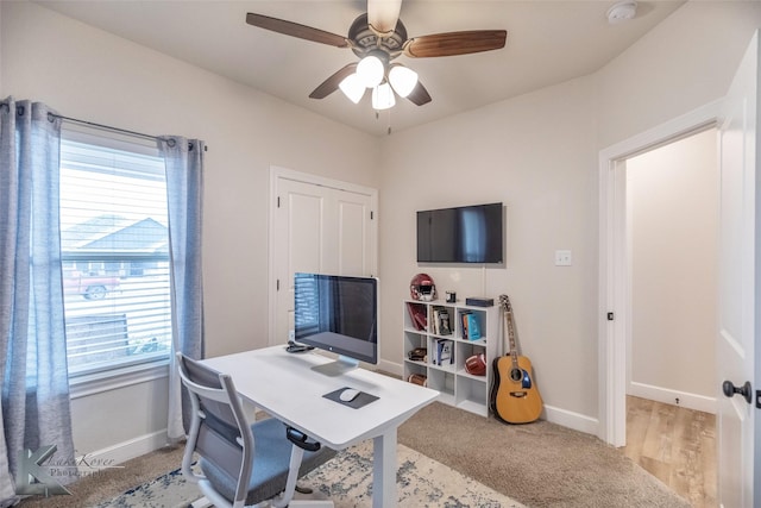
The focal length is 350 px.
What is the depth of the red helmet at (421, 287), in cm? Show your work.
Edge pixels: (422, 273), (422, 300)
Actual size ≈ 26.7 cm
Size in the image = 300 - 273 = 27 px
Depth = focal length × actual size / size in the image = 350 × 26.7 / 27 = 346.1 cm
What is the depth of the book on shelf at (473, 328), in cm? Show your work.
Edge pixels: (473, 313), (475, 340)
Actual size ≈ 23.1 cm
Size in the image = √((475 - 473)² + (340 - 313)²) = 27 px
Depth = focal length × actual size / size in the image = 350 × 23.1 / 27 = 299.4 cm
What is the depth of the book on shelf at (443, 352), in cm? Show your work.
Edge pixels: (443, 339), (443, 365)
Actual size ≈ 23.3 cm
Size in the image = 365 - 339 = 26 px
Depth = focal length × actual size / size in the image = 350 × 23.3 / 26 = 313.7 cm
